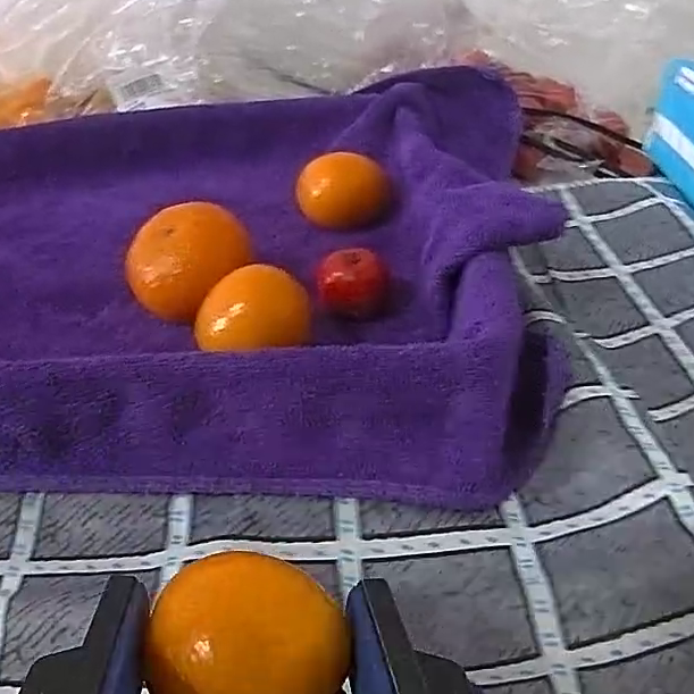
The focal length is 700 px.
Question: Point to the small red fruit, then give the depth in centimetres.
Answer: column 351, row 281, 21.8 centimetres

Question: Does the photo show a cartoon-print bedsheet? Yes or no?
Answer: no

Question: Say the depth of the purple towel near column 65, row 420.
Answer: That's 17.2 centimetres.

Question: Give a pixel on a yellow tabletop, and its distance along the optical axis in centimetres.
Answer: There isn't a yellow tabletop in this view.

